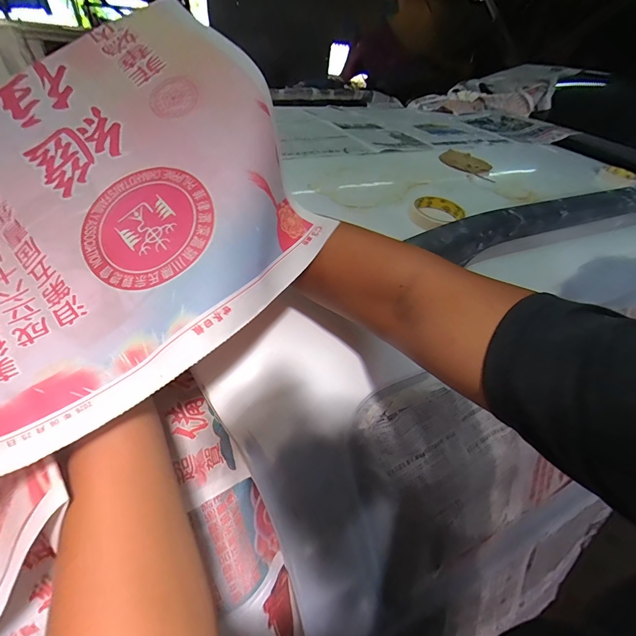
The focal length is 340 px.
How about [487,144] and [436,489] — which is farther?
[487,144]

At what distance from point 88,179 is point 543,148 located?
1.260 meters

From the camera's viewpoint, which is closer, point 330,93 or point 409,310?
point 409,310

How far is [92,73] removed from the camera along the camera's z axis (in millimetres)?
282

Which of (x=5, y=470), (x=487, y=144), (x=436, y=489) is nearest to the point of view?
(x=5, y=470)

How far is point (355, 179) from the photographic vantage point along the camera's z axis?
637 mm

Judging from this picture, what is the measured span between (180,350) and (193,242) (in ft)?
0.245

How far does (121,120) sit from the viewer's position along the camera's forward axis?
0.883ft

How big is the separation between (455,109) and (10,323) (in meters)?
1.531

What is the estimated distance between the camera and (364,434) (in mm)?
397

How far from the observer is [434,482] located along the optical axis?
1.488 ft

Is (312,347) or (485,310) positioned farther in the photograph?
(312,347)

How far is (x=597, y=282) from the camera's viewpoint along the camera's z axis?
577 mm

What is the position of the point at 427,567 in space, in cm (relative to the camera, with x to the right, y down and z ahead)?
(17.5, 39.8, 54.2)

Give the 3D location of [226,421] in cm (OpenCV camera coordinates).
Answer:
(-9.0, 10.1, 33.3)

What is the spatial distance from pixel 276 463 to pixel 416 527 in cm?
26.2

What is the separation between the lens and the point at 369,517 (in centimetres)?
43.6

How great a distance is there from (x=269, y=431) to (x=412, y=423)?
18.6 cm

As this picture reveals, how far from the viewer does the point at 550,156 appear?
3.556ft

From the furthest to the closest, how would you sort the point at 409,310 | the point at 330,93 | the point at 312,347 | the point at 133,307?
the point at 330,93 → the point at 312,347 → the point at 409,310 → the point at 133,307

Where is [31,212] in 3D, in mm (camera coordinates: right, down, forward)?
(-209, -77, 247)

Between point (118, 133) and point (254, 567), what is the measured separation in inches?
17.94

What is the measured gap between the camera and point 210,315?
0.727ft
